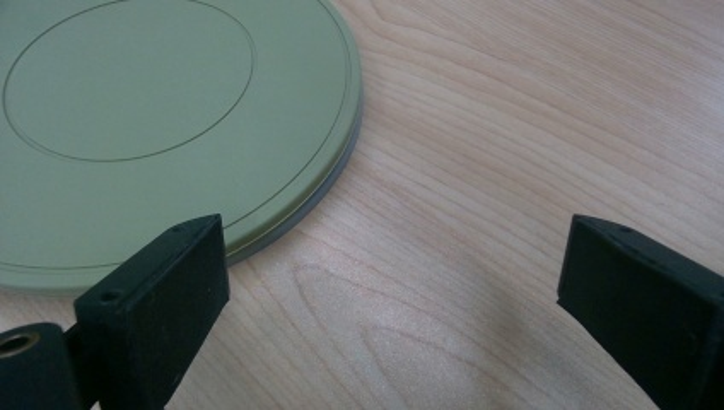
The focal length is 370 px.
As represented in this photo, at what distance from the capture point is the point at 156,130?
0.110 meters

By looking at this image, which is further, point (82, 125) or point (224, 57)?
point (224, 57)

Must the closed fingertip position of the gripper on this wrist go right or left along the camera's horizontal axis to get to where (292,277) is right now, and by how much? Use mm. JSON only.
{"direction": "left", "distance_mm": 30}

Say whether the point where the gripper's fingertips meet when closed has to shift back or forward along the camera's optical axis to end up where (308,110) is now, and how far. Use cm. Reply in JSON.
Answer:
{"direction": "forward", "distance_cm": 1.9}

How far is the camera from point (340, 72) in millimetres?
140

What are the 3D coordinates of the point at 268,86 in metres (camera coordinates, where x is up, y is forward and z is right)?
(0.043, 0.136, -0.034)

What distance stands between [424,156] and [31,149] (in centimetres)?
12.3

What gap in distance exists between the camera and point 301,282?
0.380 feet

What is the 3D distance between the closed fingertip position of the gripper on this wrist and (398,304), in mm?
24

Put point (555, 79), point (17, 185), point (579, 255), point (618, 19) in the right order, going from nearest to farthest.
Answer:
point (579, 255)
point (17, 185)
point (555, 79)
point (618, 19)

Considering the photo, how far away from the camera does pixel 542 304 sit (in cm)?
11.6

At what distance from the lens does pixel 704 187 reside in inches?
5.55

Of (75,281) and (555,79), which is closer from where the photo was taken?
(75,281)

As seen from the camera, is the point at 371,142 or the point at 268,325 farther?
the point at 371,142

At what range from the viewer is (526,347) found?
110mm

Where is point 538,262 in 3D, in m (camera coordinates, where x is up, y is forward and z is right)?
(-0.019, 0.123, 0.059)

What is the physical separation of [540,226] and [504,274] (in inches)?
0.93

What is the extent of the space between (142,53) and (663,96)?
0.214 m

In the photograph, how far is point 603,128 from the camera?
152 millimetres

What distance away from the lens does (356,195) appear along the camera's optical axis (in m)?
0.131

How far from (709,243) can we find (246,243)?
0.519 ft

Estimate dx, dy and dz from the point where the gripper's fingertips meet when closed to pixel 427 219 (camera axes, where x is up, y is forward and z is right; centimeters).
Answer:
(0.1, 1.6, 1.4)

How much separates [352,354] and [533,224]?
0.076m

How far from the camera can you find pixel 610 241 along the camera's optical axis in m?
0.074

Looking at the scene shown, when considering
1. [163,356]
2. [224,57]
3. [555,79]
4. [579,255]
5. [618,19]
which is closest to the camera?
[163,356]

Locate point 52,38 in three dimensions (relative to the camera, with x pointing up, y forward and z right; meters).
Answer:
(0.061, 0.136, -0.114)

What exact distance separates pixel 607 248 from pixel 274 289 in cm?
8.8
